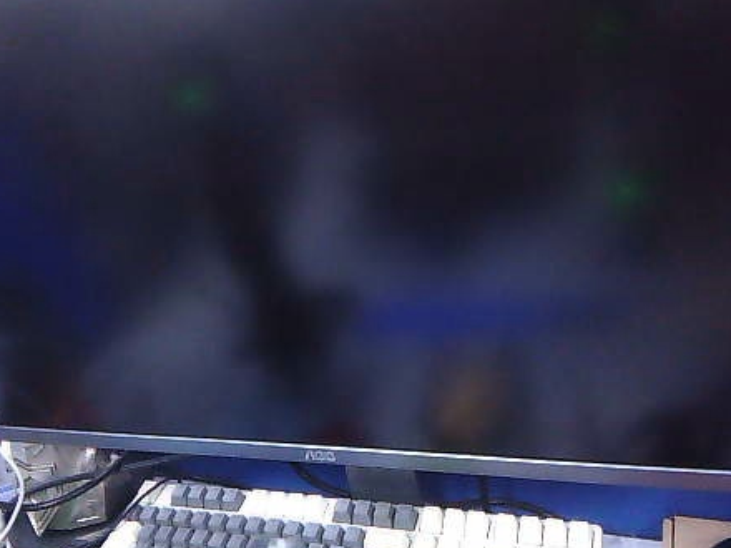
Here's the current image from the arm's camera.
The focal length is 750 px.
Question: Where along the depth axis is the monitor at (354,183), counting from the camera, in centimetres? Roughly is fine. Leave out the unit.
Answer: 45

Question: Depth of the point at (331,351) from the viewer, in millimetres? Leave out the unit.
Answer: 516

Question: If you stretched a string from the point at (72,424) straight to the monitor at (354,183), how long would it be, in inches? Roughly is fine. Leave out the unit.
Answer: 13

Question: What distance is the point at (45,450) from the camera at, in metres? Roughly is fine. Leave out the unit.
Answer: 0.70

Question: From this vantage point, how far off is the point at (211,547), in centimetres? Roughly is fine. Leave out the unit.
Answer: 68

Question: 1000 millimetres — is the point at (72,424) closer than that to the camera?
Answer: Yes

